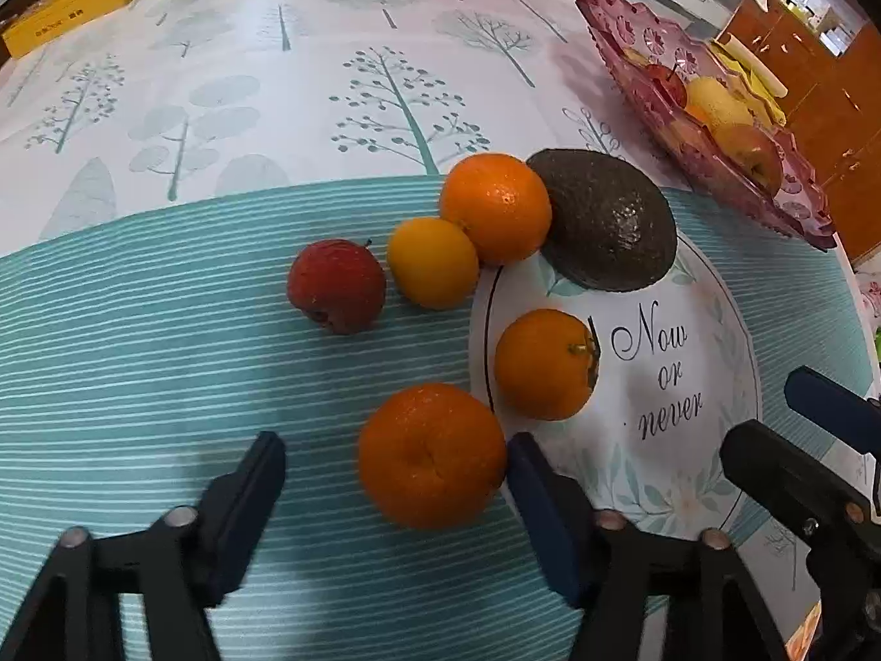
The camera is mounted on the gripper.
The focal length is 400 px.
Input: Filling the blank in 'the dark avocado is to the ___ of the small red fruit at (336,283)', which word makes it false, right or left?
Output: left
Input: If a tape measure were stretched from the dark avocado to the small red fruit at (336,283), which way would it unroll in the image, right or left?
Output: left
